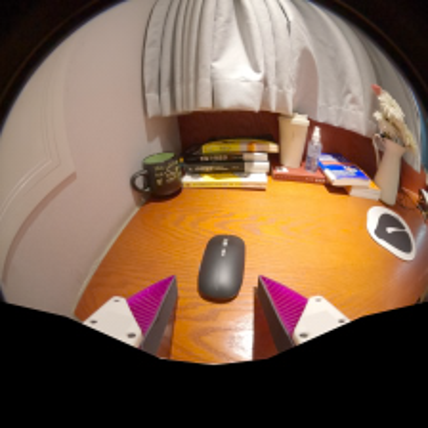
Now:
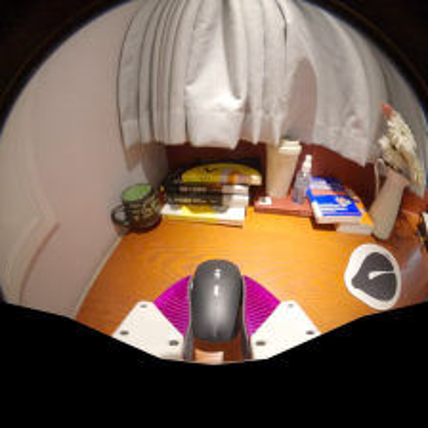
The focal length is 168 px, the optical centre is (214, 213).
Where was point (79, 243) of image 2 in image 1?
[95, 203]
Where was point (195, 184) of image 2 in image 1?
[216, 153]
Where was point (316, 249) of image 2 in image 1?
[336, 207]
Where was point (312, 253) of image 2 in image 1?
[334, 209]
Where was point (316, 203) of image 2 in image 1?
[328, 170]
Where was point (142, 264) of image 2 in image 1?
[166, 227]
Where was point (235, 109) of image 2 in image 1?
[257, 80]
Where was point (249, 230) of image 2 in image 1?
[272, 192]
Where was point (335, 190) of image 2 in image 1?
[341, 162]
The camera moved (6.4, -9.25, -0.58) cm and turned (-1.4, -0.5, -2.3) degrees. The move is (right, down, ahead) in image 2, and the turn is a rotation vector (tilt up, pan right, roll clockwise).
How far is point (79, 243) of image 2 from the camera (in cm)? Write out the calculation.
In image 1: (95, 203)
Lens distortion: too large to triangulate
Depth by eye: about 24.9 cm
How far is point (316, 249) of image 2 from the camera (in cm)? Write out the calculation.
In image 1: (336, 207)
Lens distortion: too large to triangulate
Depth by eye: about 32.4 cm
